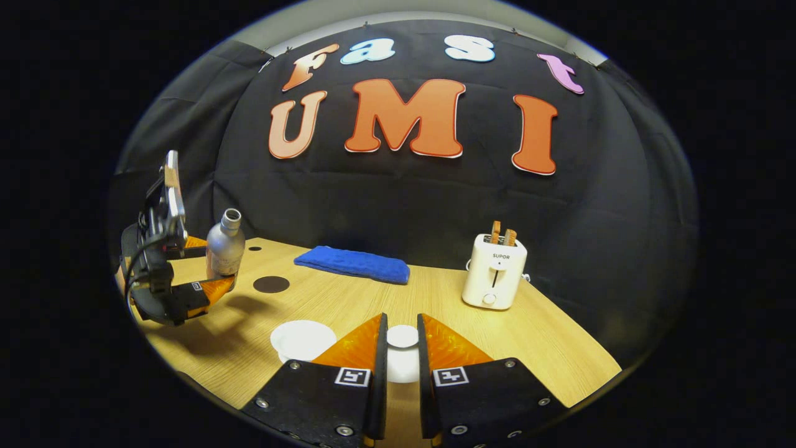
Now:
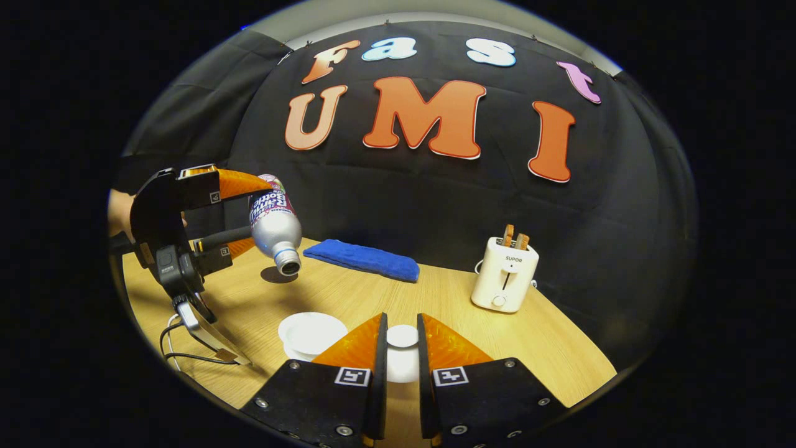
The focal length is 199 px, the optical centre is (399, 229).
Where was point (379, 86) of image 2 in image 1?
[358, 89]
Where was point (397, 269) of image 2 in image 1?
[387, 272]
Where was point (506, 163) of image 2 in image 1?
[489, 159]
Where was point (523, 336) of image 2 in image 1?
[517, 333]
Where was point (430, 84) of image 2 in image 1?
[408, 85]
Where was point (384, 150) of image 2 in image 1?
[366, 154]
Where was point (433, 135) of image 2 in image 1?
[414, 135]
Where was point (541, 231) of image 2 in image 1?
[530, 226]
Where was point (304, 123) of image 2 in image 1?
[286, 131]
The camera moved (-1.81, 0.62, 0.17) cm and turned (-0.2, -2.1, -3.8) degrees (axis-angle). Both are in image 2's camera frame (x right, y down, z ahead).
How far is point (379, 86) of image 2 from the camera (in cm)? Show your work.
In image 1: (358, 89)
Lens distortion: too large to triangulate
Depth ≈ 52.0 cm
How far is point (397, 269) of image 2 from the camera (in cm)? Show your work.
In image 1: (387, 272)
Lens distortion: small
Corrected for the turn = (387, 272) rotated by (0.2, 2.1, 3.8) degrees = (392, 271)
Parallax in x = 392 - 397 = -5 px, too small to triangulate
Depth ≈ 56.2 cm
